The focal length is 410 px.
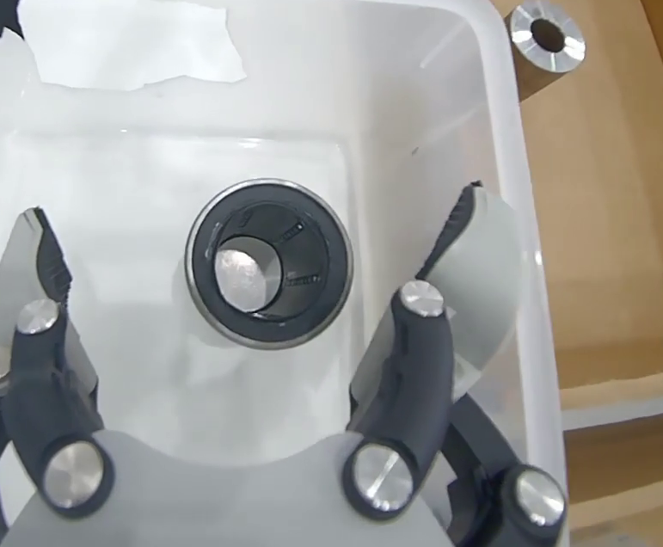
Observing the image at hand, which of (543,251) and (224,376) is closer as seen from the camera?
(224,376)

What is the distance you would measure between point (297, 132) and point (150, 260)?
94mm

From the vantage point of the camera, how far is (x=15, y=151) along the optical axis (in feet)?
0.53

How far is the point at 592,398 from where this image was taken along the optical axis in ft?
0.51

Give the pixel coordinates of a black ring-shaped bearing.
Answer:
[269,263]

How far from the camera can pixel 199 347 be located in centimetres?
18.3

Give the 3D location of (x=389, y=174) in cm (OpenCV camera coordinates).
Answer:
(2.4, -4.2, 17.6)

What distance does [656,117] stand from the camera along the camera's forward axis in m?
0.26

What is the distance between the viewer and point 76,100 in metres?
0.15

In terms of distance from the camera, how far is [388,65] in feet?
0.48

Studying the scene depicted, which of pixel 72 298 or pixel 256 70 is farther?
pixel 72 298

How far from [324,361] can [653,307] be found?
0.595ft

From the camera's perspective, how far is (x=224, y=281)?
0.607 feet

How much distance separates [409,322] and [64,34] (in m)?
0.13

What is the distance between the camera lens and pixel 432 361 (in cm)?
8.5

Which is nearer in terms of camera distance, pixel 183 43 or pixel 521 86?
pixel 183 43

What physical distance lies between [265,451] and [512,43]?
0.21 m

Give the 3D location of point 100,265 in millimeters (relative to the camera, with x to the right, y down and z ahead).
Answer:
(-104, -2, 172)
